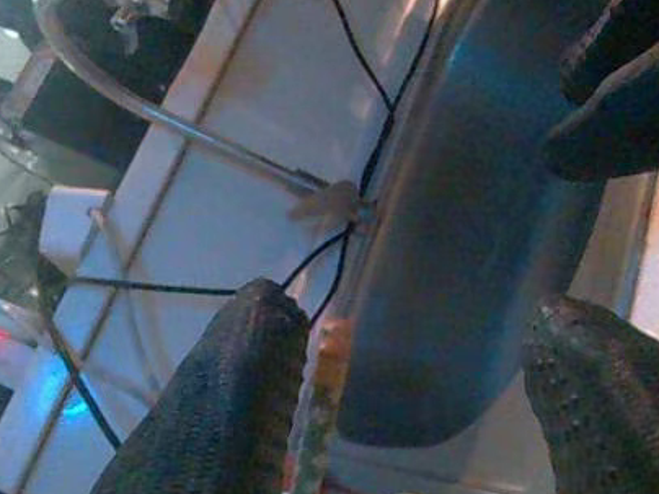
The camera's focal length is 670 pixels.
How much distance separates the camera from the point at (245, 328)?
Somewhere near 8.3 centimetres.
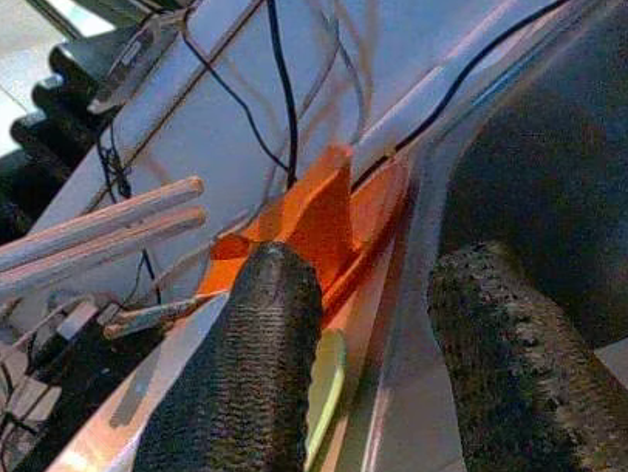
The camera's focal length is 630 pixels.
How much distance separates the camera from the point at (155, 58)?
Somewhere near 58.5 centimetres.
